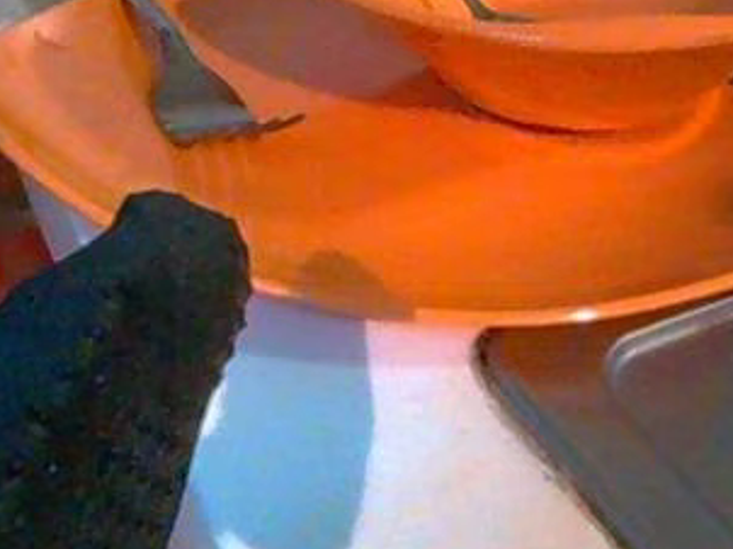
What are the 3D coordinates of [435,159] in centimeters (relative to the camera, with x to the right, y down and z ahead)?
(1.9, -3.2, 27.1)

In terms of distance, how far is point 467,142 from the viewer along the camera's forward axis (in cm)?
27.8

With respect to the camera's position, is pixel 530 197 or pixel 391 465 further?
pixel 530 197

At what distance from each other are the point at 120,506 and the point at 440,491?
4.90 inches

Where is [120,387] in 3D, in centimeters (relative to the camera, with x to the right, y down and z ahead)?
(-1.8, 0.8, 7.6)

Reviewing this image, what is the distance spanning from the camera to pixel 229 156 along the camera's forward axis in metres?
0.26

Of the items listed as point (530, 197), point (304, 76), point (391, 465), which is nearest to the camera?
point (391, 465)

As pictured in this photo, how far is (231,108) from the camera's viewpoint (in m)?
0.27

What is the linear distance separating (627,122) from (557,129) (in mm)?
23

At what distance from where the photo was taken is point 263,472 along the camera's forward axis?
198 mm

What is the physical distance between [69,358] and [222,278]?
1.03 inches

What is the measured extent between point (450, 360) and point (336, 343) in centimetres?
2.6

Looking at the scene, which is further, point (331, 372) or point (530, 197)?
point (530, 197)

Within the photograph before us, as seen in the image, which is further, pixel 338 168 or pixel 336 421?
pixel 338 168

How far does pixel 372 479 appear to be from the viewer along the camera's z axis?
19.6 cm

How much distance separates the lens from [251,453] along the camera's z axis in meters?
0.20

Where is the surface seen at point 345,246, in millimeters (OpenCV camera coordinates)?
(-5, -7, 235)

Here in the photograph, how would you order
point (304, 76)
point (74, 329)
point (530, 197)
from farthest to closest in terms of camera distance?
point (304, 76) > point (530, 197) > point (74, 329)

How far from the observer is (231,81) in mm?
295

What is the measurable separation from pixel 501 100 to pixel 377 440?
0.351 feet

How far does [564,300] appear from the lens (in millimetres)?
214

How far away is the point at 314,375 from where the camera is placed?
216mm

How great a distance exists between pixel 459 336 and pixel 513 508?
47 mm
